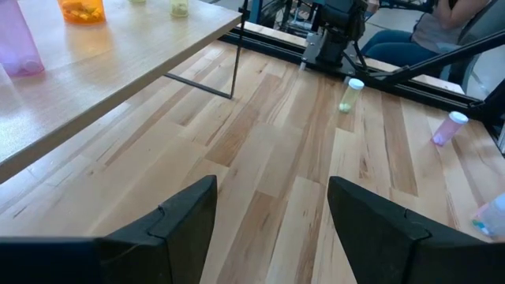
Exercise: find the lateral displacement from the fingertips to the small yellowish bottle at (357, 85). (Unit: centimeters) Answer in JSON. Positive means right.
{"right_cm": 17.6}
Exercise: find the lateral displacement from the fingertips to the orange bottle at (83, 12). (Unit: centimeters) Answer in JSON. Use signs: + is right.
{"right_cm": -18.6}
Tool tip moves 40 centimetres along its heading. Still short of the orange bottle at (83, 12) afterwards? Answer in JSON.
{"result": false}
Advance the TCP 60 centimetres along its approach direction: would it remain short of the small yellowish bottle at (357, 85)? Answer in JSON.
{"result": false}
